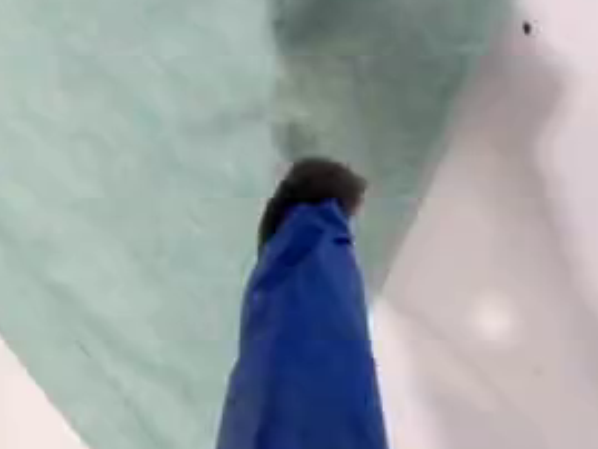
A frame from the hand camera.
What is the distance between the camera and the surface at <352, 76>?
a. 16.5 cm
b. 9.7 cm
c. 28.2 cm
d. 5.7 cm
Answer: c
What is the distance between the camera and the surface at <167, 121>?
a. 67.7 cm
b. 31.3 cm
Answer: b
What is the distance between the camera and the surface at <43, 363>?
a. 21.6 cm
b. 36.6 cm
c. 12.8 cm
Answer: b
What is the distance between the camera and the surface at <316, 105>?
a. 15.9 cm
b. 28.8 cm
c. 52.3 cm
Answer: b
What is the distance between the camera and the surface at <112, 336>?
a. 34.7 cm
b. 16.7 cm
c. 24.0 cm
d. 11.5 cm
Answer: a
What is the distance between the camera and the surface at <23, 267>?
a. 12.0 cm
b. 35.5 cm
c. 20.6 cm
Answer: b
